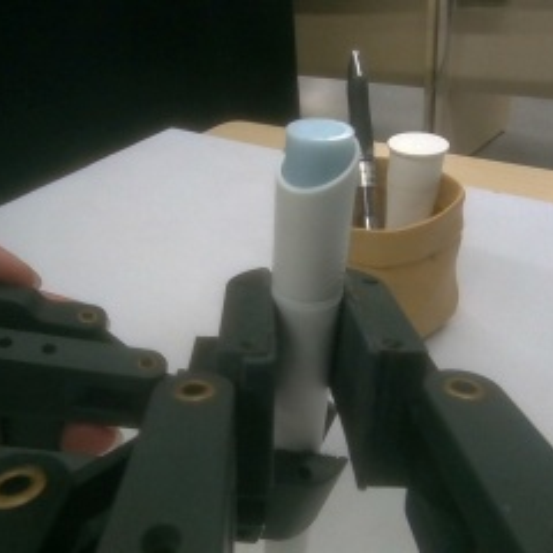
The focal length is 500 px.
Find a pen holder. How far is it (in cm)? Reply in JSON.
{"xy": [408, 256], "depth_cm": 21.8}
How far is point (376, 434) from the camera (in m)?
0.075
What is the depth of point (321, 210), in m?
0.076
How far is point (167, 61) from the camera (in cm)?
92.5
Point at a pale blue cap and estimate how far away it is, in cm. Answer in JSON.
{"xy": [321, 139], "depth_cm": 7.2}
